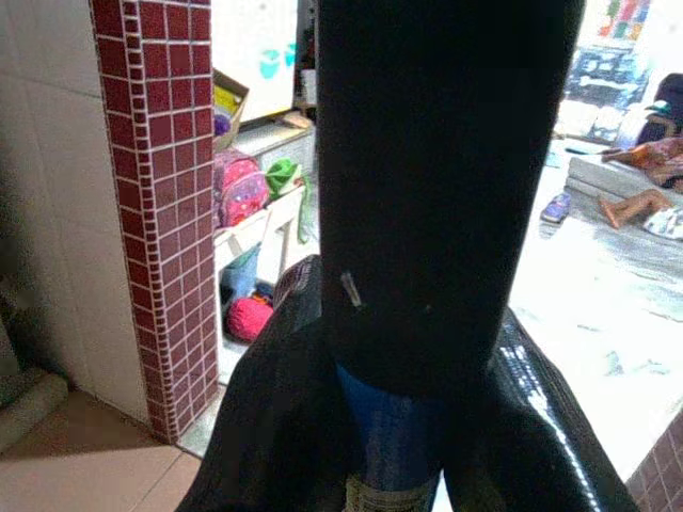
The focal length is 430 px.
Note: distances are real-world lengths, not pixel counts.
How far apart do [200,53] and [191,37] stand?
31 millimetres

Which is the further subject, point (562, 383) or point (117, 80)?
point (117, 80)

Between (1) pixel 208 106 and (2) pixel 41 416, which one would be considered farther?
(2) pixel 41 416

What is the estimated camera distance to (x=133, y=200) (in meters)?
0.70

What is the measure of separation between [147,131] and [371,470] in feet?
2.25

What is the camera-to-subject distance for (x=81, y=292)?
88.5cm

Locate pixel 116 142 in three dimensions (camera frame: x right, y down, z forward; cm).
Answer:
(-34.7, -16.5, 66.4)

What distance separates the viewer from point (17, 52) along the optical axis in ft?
2.24

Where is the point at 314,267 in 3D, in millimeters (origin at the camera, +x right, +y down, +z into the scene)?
(-5, 3, 82)

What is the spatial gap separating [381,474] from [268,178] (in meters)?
1.20

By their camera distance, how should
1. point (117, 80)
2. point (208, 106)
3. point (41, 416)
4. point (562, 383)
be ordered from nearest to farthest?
point (562, 383) < point (117, 80) < point (208, 106) < point (41, 416)

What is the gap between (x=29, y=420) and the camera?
95.1cm

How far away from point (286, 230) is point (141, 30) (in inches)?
31.09

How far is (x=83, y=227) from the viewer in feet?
2.61

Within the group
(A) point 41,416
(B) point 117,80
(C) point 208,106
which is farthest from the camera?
(A) point 41,416

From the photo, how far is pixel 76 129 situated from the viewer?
697 mm

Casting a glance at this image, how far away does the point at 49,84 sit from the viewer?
0.68 m

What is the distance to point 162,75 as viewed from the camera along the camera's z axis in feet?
2.12

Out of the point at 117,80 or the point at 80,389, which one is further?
the point at 80,389

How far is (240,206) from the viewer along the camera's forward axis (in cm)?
104.6

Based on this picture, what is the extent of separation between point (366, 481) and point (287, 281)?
3.6 cm

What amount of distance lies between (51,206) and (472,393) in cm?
94.7

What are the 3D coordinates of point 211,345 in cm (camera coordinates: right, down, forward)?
(-30.2, 22.0, 99.8)
